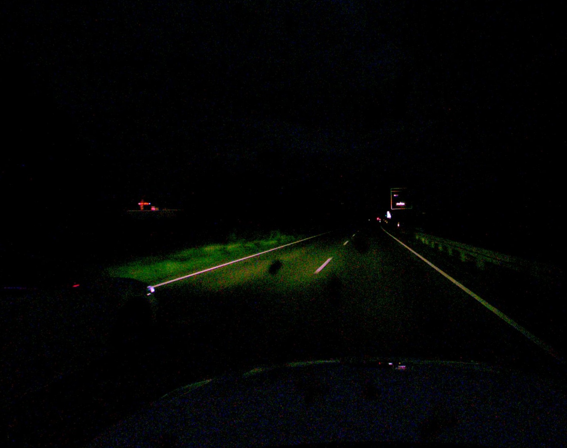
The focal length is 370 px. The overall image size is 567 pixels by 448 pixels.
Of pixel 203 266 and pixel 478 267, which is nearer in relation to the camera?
pixel 478 267

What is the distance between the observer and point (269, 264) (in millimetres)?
13365

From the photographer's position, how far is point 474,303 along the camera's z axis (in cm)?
594

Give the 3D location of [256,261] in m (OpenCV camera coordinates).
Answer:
(-0.96, 1.39, 14.36)

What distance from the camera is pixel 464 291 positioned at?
6.99m

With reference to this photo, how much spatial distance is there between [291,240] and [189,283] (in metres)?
17.6

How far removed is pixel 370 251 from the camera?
678 inches

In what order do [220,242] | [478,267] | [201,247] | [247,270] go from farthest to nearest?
[220,242] → [201,247] → [247,270] → [478,267]

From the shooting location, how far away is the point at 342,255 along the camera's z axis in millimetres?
15483

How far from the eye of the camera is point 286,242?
25.4m

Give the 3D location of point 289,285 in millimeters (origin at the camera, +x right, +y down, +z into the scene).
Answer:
(152, 1410, 8828)

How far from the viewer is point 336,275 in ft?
32.8

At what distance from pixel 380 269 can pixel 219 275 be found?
462 cm

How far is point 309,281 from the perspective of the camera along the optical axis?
931cm

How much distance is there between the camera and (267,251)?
1900cm

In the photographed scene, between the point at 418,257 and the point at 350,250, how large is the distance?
4669 mm

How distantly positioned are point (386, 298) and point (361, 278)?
2.47 metres

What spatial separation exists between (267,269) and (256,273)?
38.6 inches

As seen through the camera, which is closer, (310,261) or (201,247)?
(310,261)

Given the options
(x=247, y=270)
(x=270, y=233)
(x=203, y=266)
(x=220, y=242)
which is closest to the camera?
(x=247, y=270)

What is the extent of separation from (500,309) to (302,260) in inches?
363

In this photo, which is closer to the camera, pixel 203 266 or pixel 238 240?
pixel 203 266

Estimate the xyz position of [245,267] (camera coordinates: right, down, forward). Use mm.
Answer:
(-1208, 1398, 12664)
